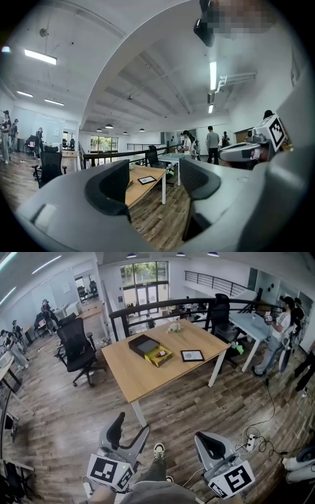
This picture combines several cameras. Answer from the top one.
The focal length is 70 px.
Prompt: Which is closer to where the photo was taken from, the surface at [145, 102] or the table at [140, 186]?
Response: The table at [140, 186].

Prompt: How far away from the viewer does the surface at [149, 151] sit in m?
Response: 1.96 m.

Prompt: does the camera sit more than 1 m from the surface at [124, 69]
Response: Yep.

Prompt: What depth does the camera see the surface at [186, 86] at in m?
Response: 2.98 m.

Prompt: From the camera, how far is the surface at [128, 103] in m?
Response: 4.77 m.

